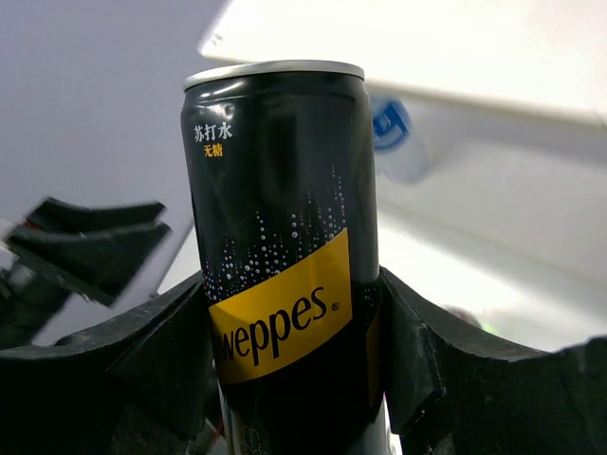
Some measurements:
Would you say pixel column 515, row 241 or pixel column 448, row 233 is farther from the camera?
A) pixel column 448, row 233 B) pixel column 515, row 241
A) pixel column 448, row 233
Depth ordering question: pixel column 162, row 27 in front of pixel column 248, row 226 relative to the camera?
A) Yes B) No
B) No
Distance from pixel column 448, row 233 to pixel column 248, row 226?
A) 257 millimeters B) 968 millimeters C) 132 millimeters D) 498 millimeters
D) 498 millimeters
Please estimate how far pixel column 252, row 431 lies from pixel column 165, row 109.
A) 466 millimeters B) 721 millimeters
B) 721 millimeters
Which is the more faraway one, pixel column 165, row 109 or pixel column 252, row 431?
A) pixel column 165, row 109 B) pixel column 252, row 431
A) pixel column 165, row 109
